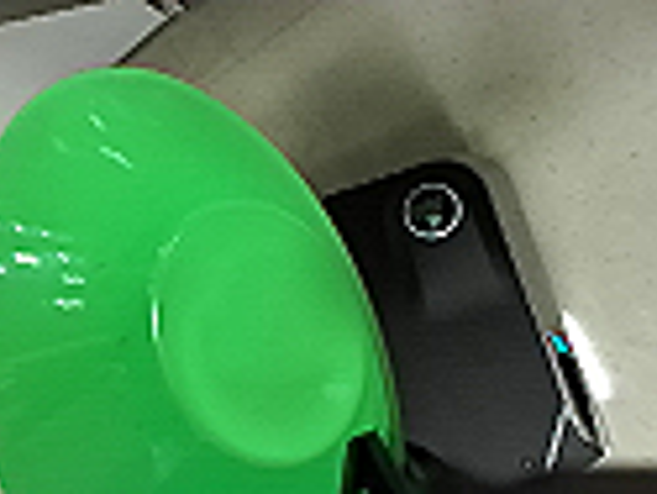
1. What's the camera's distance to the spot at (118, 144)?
7.1 inches
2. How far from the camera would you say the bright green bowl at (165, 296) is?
7.9 inches
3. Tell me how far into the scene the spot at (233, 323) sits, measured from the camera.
7.5 inches
